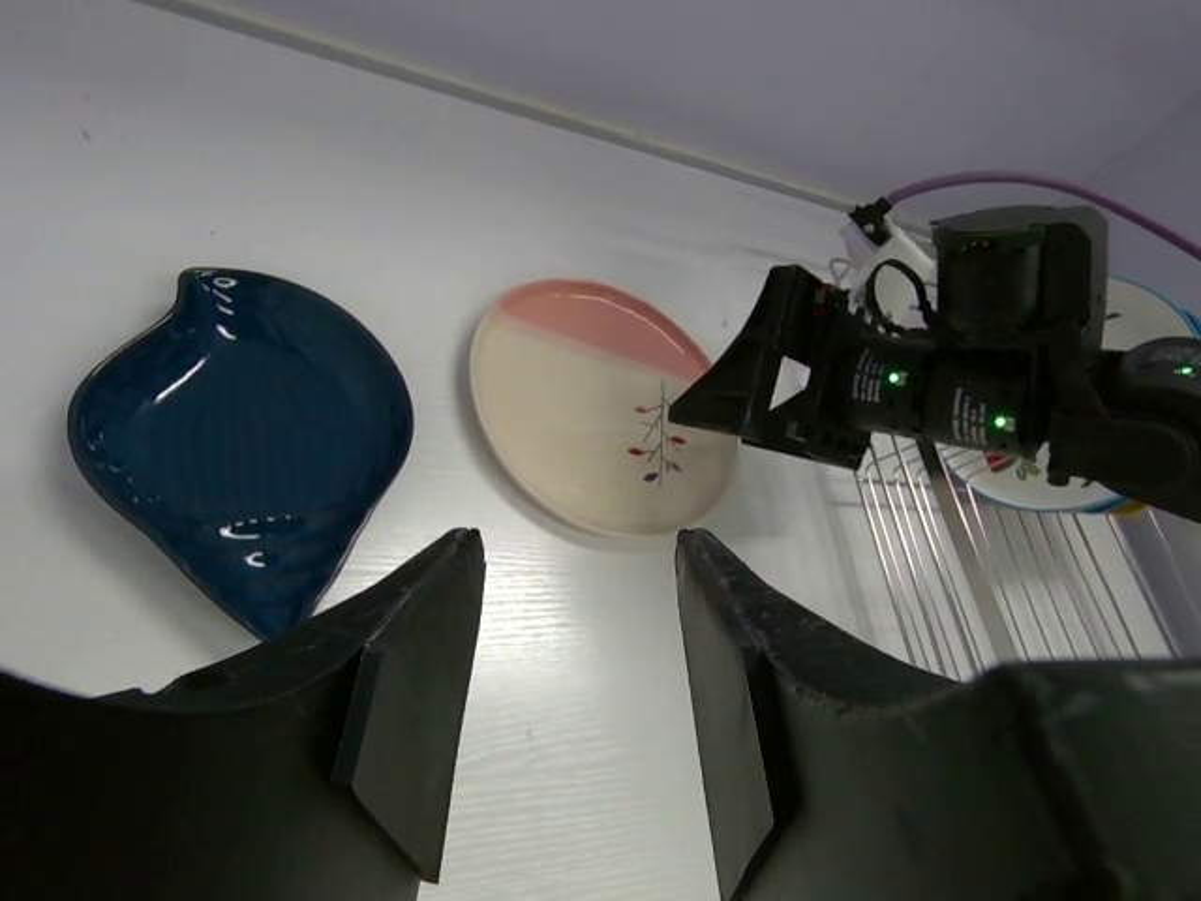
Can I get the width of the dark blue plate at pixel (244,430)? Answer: 14.3 cm
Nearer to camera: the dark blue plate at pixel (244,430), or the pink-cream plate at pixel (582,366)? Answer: the dark blue plate
